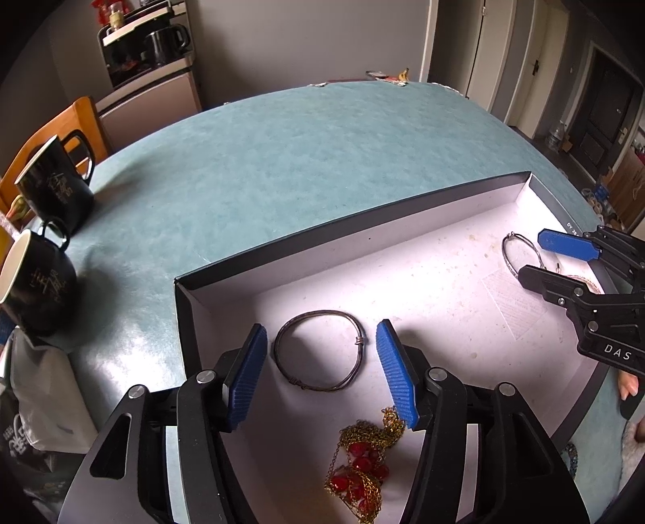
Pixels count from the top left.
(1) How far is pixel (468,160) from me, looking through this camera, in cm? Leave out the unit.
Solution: 22.7
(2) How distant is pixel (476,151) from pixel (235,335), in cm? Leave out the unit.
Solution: 32.2
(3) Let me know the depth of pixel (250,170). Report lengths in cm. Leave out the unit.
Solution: 21.4
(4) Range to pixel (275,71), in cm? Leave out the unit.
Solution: 92.9
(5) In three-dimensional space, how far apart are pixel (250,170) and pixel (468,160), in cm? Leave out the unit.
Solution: 23.4
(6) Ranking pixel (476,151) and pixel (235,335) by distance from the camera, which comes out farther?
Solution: pixel (476,151)
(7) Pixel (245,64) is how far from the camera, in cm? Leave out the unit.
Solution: 84.4
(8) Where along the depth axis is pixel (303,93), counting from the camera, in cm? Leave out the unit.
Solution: 32.6
